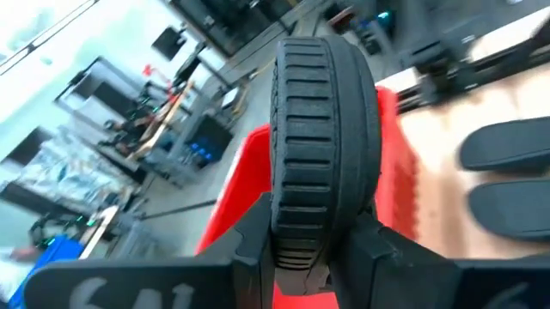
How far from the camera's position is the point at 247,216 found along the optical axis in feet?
0.271

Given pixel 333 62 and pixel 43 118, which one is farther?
pixel 43 118

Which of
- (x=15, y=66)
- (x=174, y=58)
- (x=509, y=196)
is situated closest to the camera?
(x=509, y=196)

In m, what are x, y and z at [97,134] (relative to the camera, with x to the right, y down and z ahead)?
(-2.480, -0.314, 3.817)

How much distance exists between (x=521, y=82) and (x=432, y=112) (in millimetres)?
181

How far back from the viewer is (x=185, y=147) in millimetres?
3721

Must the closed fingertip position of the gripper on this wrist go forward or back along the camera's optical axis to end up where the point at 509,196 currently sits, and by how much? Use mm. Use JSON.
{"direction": "forward", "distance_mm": 318}

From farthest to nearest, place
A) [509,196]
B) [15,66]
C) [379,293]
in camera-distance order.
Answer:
[15,66], [509,196], [379,293]

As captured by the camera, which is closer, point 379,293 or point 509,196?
point 379,293

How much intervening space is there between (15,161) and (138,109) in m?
1.555

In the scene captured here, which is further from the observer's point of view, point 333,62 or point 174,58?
point 174,58

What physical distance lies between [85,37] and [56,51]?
15.52 inches

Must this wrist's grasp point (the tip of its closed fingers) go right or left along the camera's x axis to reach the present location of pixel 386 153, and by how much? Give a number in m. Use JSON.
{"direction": "right", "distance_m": 0.179}

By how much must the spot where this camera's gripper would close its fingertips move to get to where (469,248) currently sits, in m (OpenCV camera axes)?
(0.329, 0.142, 0.374)

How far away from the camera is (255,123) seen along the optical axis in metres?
3.649

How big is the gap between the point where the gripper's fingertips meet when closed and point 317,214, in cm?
4.2

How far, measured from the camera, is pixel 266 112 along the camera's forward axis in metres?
3.597

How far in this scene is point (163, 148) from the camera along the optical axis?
12.040ft

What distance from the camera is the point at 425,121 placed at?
0.717 meters

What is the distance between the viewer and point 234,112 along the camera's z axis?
424.4 centimetres

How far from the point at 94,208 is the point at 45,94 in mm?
1551

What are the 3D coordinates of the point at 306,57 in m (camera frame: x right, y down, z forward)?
(0.008, -0.027, 0.077)

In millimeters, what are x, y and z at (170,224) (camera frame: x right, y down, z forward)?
(-1342, 853, 3503)

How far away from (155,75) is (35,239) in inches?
98.29

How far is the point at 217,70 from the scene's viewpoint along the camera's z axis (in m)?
4.972

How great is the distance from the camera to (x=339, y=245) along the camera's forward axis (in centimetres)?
8.3

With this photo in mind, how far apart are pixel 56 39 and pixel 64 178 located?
174.2 centimetres
